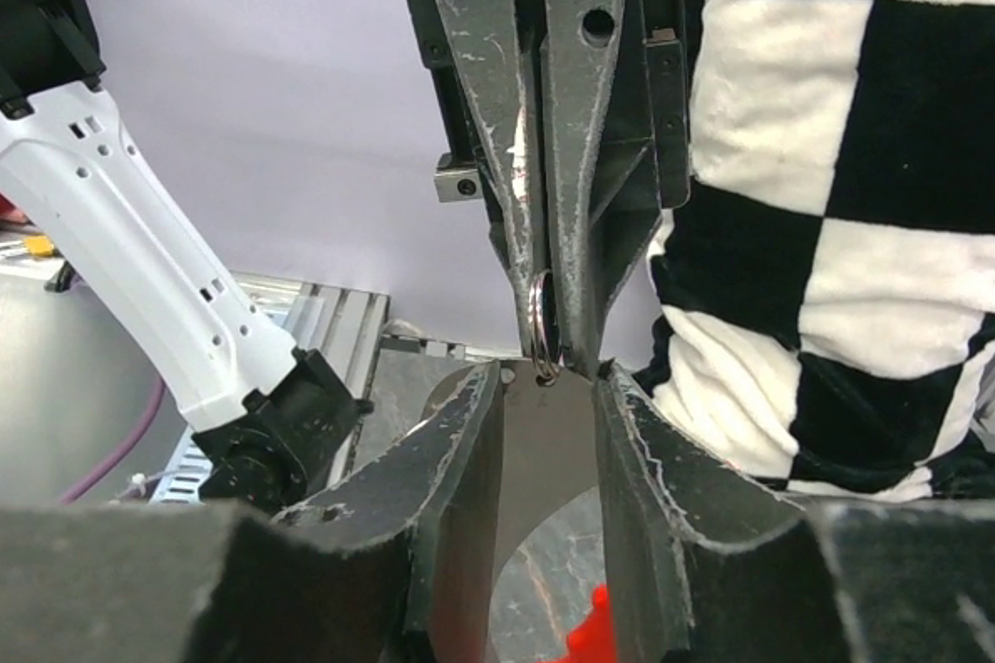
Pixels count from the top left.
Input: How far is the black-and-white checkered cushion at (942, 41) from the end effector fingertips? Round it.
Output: Looks like 0.41 m.
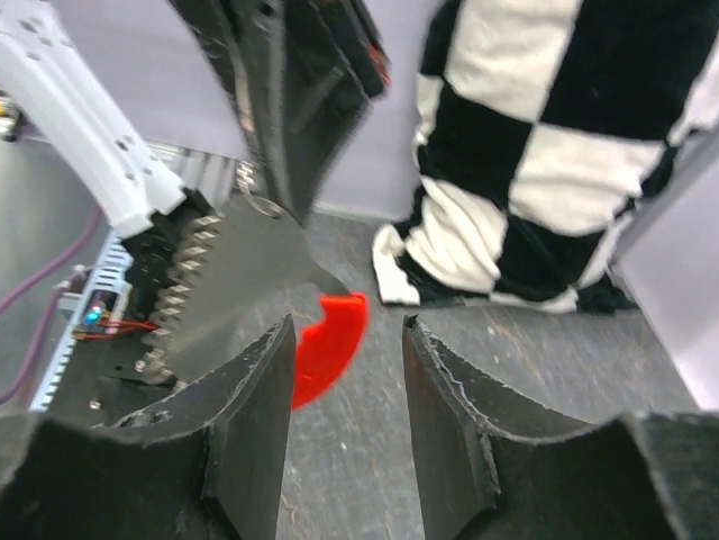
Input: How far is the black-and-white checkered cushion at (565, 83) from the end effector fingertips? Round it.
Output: Looks like 0.45 m.
